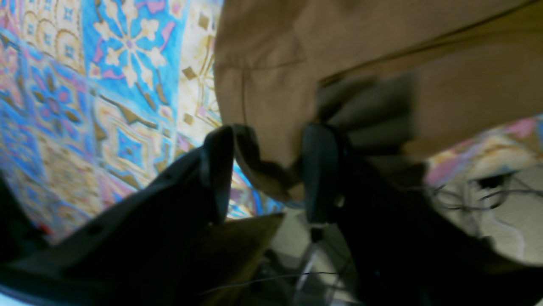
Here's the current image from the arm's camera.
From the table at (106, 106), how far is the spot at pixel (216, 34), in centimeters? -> 13.9 centimeters
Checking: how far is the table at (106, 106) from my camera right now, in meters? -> 0.196 meters
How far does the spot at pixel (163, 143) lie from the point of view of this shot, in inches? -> 7.5 inches
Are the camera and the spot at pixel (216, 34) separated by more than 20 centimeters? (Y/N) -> N
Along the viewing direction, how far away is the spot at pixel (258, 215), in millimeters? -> 186 millimeters
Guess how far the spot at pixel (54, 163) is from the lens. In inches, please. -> 10.2 inches
